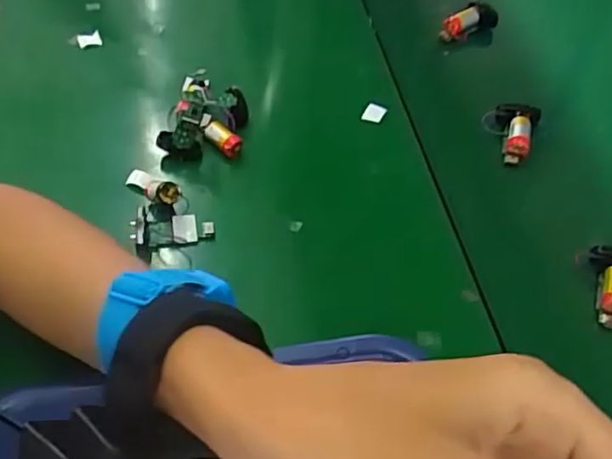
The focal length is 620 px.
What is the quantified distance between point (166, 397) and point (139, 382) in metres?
0.01

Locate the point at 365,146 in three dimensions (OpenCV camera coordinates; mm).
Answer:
(46, -64, 478)

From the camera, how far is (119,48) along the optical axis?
1.746 ft

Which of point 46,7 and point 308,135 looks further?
point 46,7

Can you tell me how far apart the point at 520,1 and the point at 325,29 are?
0.39 metres

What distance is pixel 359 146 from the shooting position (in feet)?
1.58

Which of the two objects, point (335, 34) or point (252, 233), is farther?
point (335, 34)

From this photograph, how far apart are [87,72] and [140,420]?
15.37 inches

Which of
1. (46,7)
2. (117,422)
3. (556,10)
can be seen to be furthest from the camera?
(556,10)

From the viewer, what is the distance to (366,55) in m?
0.54

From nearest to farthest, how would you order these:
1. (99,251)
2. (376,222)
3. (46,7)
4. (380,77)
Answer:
(99,251)
(376,222)
(380,77)
(46,7)

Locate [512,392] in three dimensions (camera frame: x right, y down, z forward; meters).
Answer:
(0.057, 0.045, 0.173)

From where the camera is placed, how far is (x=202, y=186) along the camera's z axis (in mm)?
468

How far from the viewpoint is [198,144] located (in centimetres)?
45.9

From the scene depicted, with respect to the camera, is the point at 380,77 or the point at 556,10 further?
the point at 556,10

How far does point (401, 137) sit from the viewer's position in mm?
472

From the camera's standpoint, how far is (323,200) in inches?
18.71

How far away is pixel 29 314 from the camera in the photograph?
30.1 cm

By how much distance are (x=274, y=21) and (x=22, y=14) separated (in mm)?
233

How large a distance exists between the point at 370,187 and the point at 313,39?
0.561 feet

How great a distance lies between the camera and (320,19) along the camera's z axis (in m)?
0.57

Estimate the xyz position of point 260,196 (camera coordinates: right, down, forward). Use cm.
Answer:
(-3.5, -2.5, 47.4)

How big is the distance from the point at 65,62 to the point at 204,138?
0.17 meters
